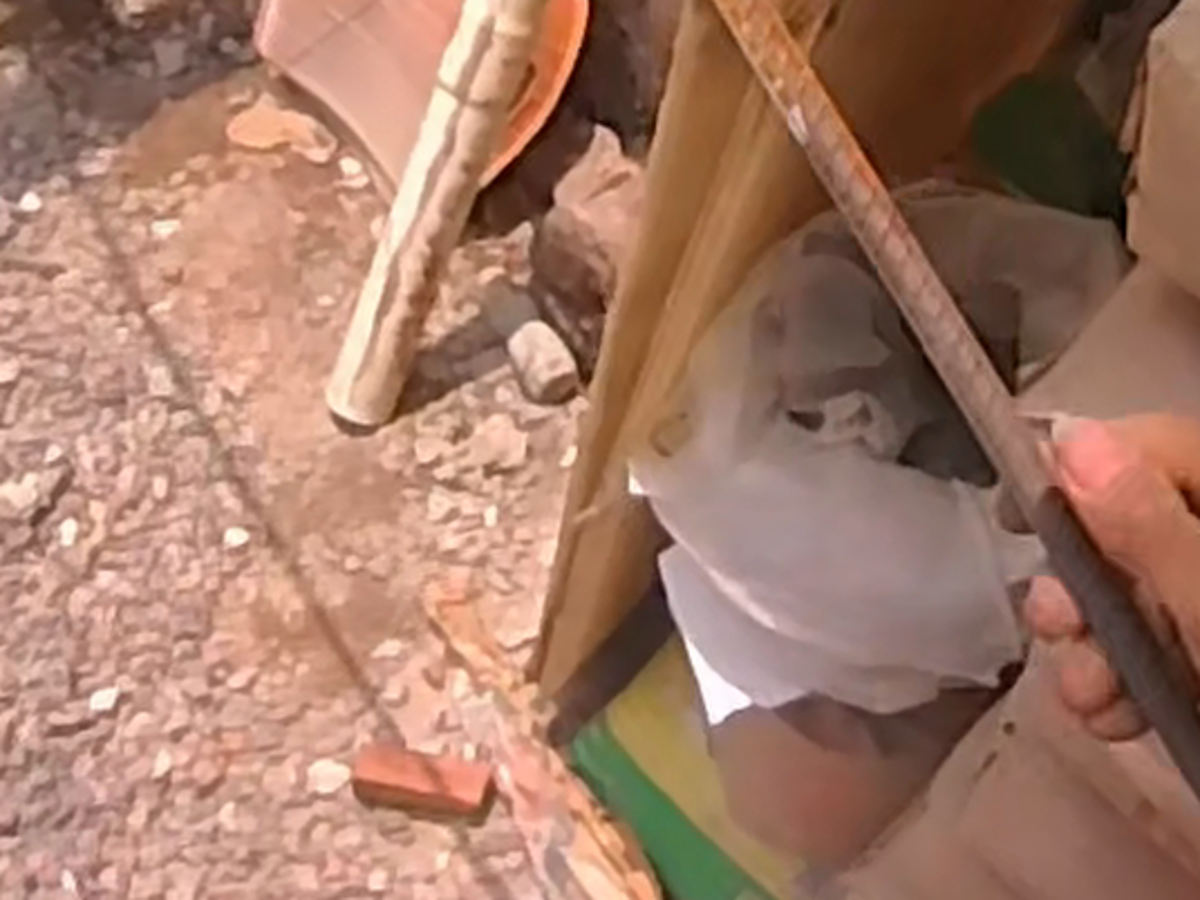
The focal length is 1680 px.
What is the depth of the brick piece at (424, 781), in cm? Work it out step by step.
Edges: (350, 771), (497, 797)
Physical size ≈ 13.9 cm
Apparent size = √((497 - 350)² + (797 - 771)²) = 149 px
Depth = focal length × physical size / apparent size = 1680 × 13.9 / 149 = 156.7 cm
